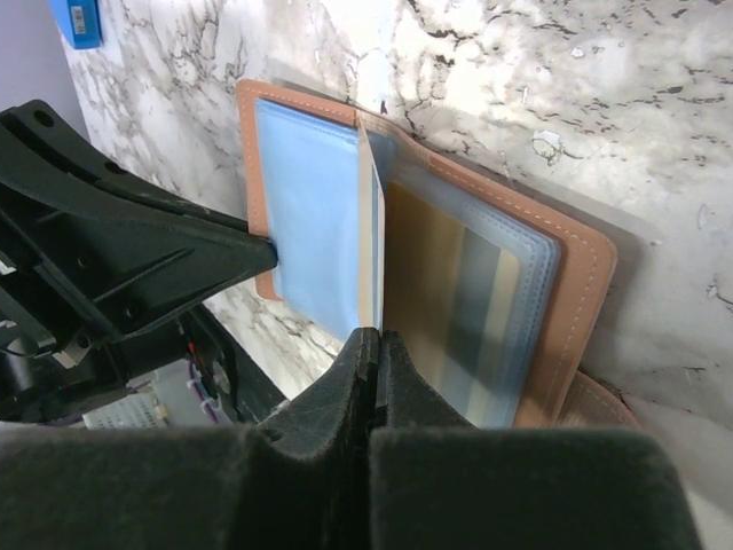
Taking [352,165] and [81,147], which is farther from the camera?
[81,147]

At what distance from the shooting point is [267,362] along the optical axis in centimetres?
34.1

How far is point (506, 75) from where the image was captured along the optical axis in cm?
12.0

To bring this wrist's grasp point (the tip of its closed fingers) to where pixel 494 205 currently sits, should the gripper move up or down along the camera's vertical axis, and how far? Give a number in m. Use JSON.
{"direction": "up", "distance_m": 0.038}

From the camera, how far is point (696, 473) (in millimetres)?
113

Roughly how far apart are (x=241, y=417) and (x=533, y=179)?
37.2cm

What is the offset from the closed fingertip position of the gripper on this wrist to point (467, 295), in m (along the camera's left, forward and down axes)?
(-0.024, -0.010, -0.014)

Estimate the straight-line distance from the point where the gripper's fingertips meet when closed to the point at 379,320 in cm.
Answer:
0.6

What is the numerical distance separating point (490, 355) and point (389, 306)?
4.5 cm

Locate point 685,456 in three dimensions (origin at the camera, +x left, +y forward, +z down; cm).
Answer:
(-7.7, 11.4, 4.4)

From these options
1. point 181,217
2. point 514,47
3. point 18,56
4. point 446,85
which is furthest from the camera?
point 18,56

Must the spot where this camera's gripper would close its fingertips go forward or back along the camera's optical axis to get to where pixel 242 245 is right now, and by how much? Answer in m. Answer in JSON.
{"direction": "forward", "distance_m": 0.071}

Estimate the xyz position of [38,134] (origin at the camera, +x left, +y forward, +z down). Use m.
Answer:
(0.134, 0.212, -0.058)

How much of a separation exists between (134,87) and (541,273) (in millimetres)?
361

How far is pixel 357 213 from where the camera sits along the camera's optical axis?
166 mm

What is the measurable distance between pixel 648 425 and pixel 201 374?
447 millimetres

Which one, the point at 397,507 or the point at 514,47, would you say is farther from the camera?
the point at 514,47

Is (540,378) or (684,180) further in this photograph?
(540,378)

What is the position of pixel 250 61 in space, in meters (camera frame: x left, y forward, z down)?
(0.050, 0.220, -0.093)

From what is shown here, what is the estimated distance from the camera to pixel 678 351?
0.107m

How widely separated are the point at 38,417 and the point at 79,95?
338 mm

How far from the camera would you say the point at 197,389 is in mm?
542

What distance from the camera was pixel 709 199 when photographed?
0.092 meters

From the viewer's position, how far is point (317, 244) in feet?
0.644

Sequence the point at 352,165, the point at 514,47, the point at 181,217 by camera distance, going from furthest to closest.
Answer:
the point at 181,217, the point at 352,165, the point at 514,47

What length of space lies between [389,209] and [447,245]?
25 mm

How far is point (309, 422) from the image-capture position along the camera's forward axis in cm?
8.0
